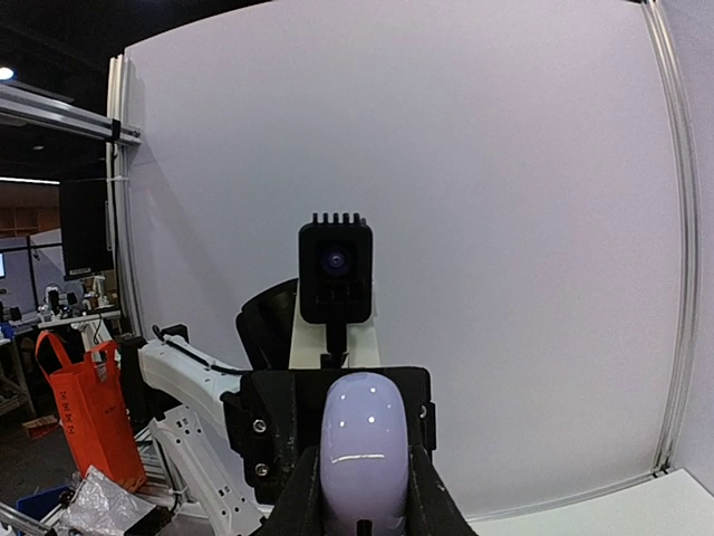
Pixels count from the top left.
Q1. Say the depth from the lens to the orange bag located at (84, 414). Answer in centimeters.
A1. It's 58.3cm away.

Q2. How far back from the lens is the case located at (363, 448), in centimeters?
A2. Close to 7.0cm.

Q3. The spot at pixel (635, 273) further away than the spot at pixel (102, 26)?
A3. no

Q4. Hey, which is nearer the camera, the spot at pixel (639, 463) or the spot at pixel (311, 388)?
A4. The spot at pixel (311, 388) is in front.

